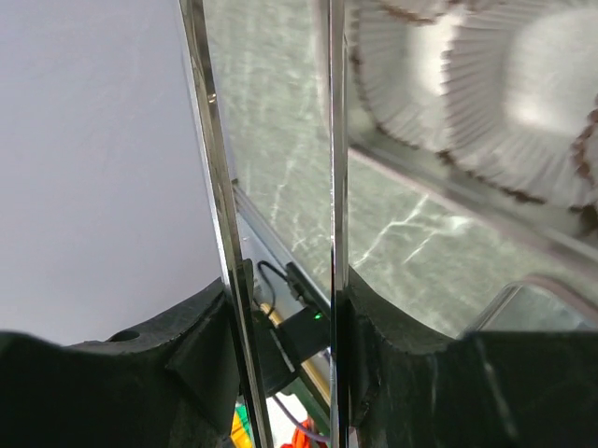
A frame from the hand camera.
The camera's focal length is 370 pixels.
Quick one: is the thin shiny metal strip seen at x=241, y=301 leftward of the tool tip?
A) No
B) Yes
B
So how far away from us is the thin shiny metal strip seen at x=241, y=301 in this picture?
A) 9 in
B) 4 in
B
